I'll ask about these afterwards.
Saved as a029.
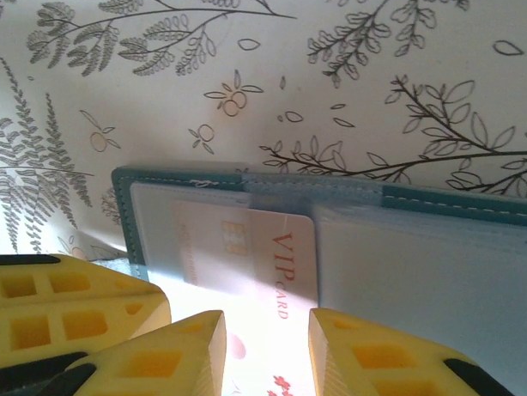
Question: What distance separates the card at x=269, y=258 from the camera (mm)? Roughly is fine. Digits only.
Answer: 107

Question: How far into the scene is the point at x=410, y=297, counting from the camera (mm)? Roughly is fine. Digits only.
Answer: 91

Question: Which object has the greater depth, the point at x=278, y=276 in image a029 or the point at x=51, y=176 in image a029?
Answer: point at x=51, y=176 in image a029

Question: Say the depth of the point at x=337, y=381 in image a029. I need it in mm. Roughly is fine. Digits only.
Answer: 63

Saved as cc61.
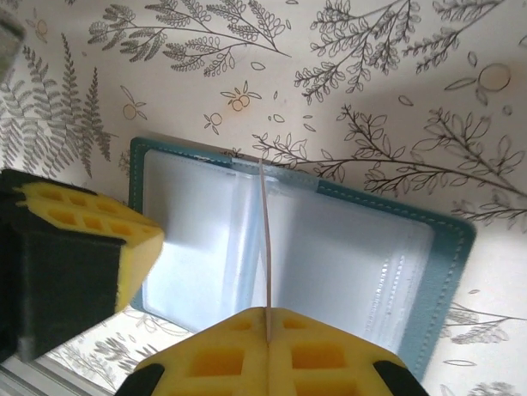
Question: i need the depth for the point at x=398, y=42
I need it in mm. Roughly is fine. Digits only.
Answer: 119

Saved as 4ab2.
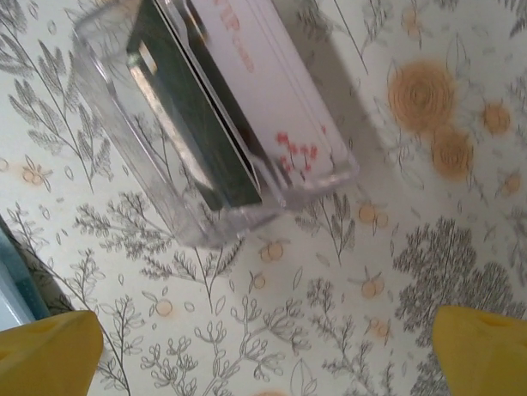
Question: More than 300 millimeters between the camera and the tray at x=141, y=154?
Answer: no

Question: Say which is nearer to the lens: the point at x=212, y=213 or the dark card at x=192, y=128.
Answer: dark card at x=192, y=128

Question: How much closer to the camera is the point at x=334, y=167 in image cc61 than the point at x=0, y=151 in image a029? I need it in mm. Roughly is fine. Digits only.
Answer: 25

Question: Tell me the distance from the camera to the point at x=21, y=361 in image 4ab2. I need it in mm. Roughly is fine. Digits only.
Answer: 65

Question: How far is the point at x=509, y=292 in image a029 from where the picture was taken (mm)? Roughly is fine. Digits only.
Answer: 81

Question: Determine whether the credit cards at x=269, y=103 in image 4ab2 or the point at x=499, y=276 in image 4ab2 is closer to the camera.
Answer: credit cards at x=269, y=103 in image 4ab2

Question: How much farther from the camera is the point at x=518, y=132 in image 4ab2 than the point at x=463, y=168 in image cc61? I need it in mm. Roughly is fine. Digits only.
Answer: 97

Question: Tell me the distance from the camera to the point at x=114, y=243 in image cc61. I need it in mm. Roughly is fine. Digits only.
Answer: 127

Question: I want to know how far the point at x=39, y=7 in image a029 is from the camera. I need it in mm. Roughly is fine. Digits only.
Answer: 121

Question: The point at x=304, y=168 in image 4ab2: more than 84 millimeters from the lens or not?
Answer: yes

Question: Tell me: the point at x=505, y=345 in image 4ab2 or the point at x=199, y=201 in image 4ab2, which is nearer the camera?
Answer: point at x=505, y=345 in image 4ab2

